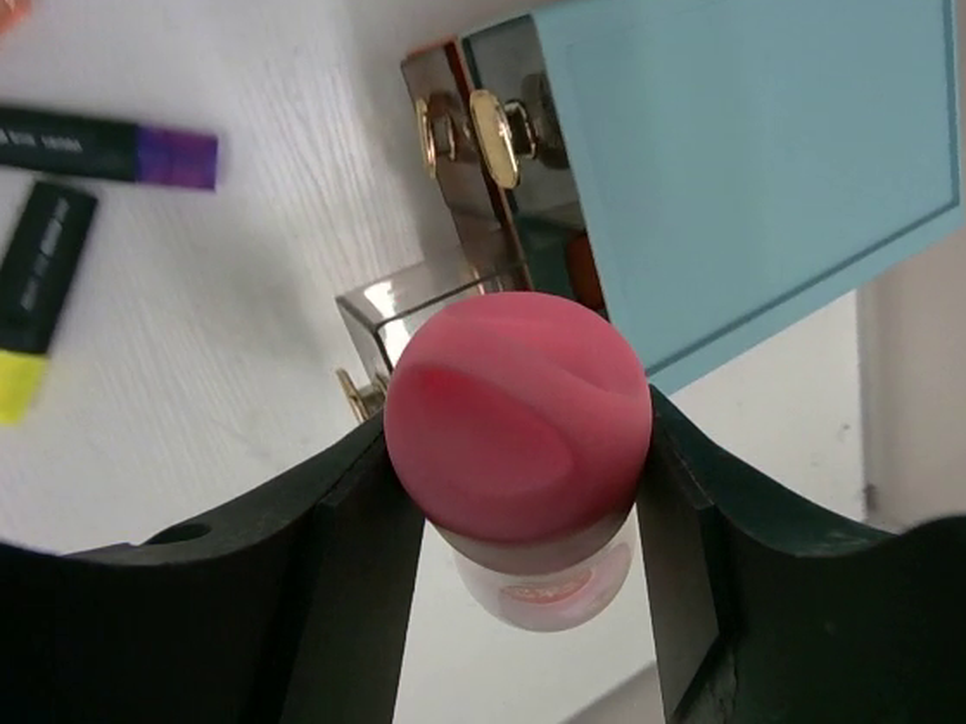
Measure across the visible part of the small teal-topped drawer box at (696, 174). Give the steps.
Actual size ≈ 26.4 cm
Edges: (460, 237), (957, 106)
Apparent size = √((957 - 460)² + (237 - 106)²) = 514 px
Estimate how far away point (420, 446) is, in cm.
10.3
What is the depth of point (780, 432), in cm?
55.8
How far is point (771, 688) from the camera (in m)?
0.060
